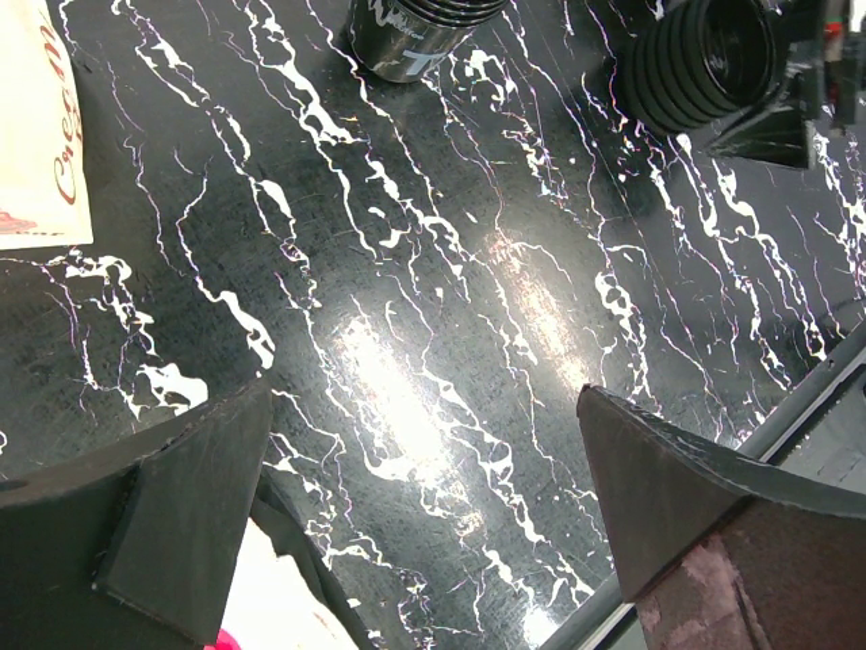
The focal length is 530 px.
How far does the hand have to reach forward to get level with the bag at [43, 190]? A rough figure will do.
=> 4 inches
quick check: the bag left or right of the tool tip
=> left
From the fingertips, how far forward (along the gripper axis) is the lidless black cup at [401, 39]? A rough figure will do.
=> 9 inches
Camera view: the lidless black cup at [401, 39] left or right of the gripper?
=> left
